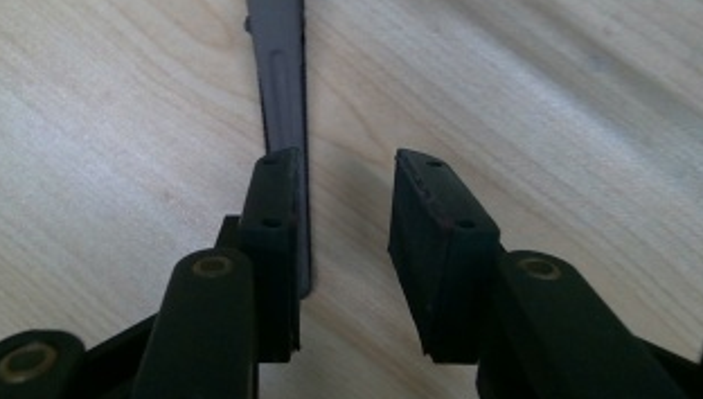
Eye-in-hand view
Measured from the camera, the spot at (289, 138) is 116 millimetres away.
Of the two, the spot at (454, 318) and the spot at (165, 357), the farther is the spot at (454, 318).
Seen from the camera, the spot at (244, 255) lies at a depth of 72 millimetres.
The camera is separated from the spot at (309, 355) by 124 millimetres.
The actual distance between the spot at (377, 14) and the spot at (165, 357) is close to 93 millimetres.
Measured point to point, the spot at (158, 41) and the spot at (309, 355) are 87 millimetres apart.
